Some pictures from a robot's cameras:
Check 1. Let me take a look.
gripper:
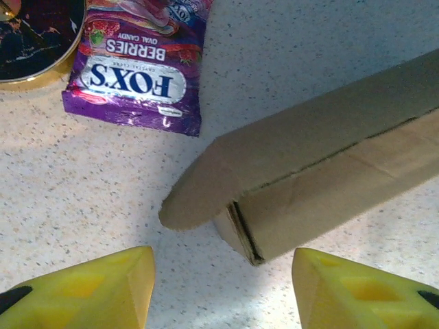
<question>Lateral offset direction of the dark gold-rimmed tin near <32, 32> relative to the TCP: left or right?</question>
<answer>Left</answer>
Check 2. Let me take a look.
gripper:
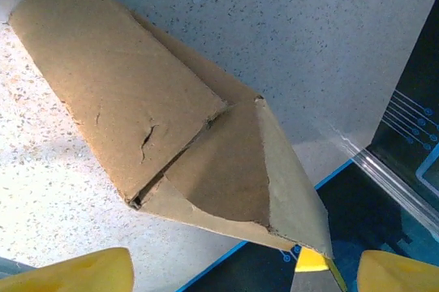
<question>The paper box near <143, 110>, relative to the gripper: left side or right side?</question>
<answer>Left</answer>
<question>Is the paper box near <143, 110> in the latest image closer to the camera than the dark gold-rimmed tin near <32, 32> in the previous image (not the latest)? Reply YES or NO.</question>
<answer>YES</answer>
